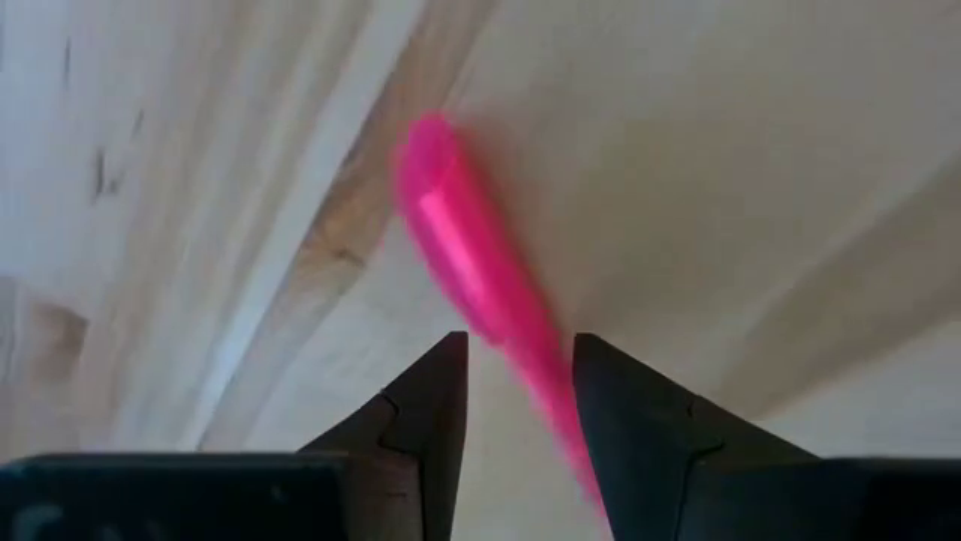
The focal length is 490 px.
State the gripper-frame displacement from the fingertips to the pink pen @ [457, 257].
=> Left by 1.6cm, up by 2.3cm, forward by 0.3cm
Along the gripper's axis, how far is the shaft @ [542, 374] ahead of the jaws?
=> 0.8cm
In the gripper's own frame, what's the up/down move from the current aim to the shaft @ [542, 374]?
=> Down by 0.9cm
In the left-right direction, how far is the shaft @ [542, 374] from the fingers?
=> Right by 0.4cm
